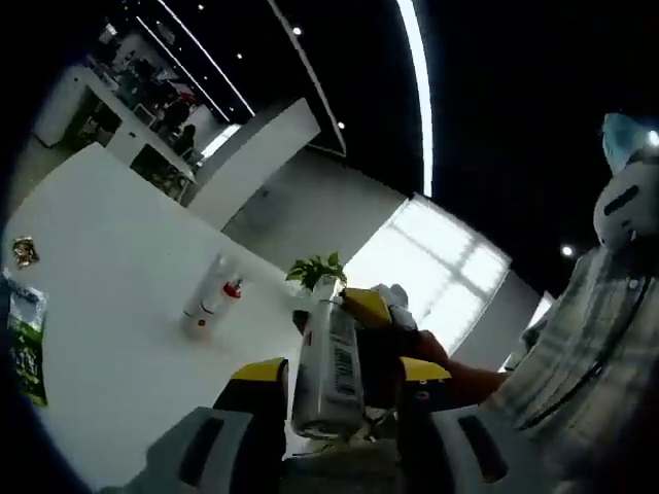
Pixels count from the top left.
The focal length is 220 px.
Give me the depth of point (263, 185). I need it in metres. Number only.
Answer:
3.691
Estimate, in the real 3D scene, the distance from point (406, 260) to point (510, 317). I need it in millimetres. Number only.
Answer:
1631
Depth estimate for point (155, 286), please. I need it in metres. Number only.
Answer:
0.345
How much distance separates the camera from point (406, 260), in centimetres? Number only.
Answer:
267.8
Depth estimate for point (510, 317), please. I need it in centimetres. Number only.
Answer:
207.1
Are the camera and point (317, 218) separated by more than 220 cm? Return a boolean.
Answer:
True
